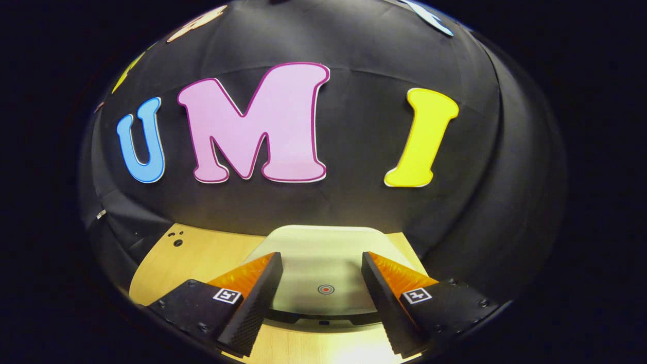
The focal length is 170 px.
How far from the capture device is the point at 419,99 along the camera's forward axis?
274 mm

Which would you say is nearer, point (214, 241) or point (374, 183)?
point (374, 183)

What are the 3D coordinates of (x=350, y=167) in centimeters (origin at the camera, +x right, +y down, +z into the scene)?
(6.1, -3.9, 37.4)

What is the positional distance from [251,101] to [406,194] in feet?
1.53

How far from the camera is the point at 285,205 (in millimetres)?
437

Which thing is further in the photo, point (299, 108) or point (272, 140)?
point (272, 140)

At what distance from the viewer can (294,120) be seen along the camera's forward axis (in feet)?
0.99

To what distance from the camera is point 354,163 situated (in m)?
0.37

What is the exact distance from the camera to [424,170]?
38.8 centimetres

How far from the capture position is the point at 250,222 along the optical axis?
49.0cm

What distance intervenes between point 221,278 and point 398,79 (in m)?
0.43

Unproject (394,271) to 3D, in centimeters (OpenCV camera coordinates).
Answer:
(5.3, 7.6, 9.9)

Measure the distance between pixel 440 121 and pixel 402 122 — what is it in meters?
0.12

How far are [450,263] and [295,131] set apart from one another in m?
0.84

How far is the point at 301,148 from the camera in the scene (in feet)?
1.11

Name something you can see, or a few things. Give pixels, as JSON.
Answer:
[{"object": "lid", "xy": [321, 242]}]

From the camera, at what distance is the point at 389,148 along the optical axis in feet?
1.15

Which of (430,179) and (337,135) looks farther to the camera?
(430,179)
